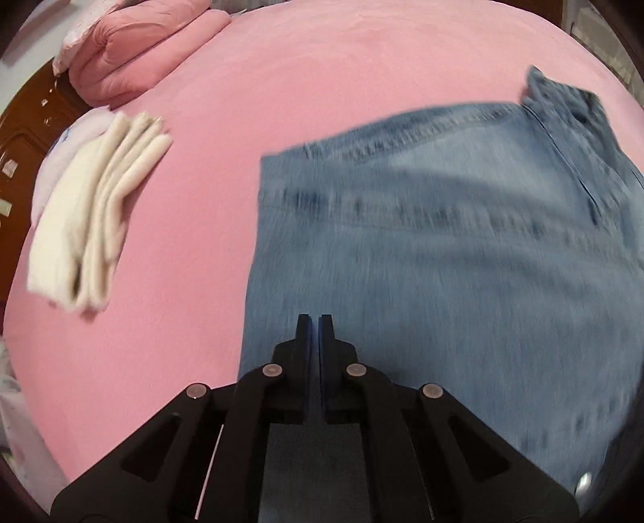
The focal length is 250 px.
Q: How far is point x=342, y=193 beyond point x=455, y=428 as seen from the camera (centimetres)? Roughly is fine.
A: 12 cm
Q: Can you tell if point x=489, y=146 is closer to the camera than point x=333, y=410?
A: Nope
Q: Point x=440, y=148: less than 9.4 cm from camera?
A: Nope
